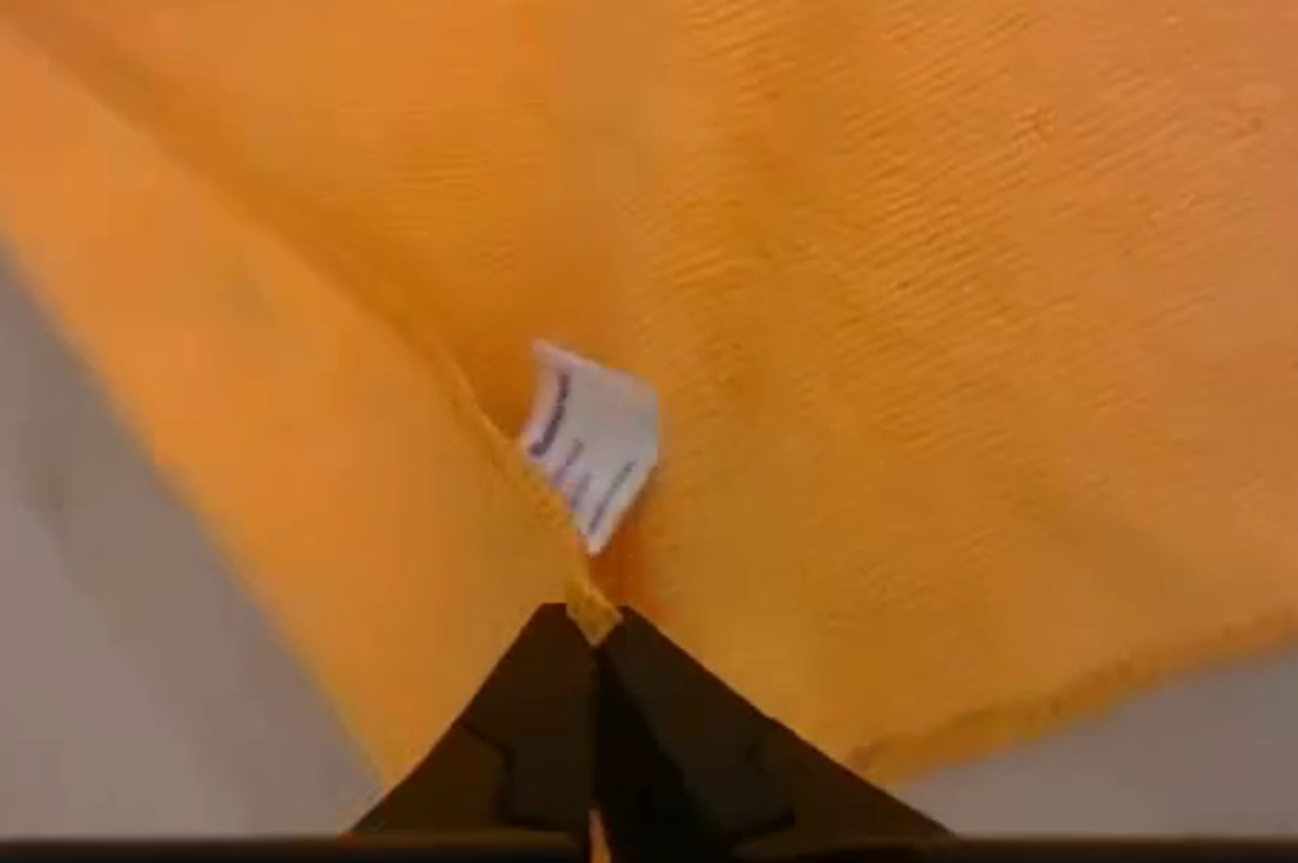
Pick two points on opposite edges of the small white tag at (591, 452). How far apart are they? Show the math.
Actual span ≈ 2.2 cm
Endpoints: (518, 439), (653, 464)
Span in pixels = √((653 - 518)² + (464 - 439)²) = 137 px
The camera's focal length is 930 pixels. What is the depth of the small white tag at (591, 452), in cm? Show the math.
Depth = focal length × actual span / span in pixels = 930 × 2.2 / 137 = 14.9 cm
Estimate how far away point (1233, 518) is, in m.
0.126
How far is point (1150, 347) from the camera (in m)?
0.129
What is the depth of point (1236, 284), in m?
0.126
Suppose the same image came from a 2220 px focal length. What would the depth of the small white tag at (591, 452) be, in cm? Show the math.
Depth = focal length × actual span / span in pixels = 2220 × 2.2 / 137 = 35.6 cm
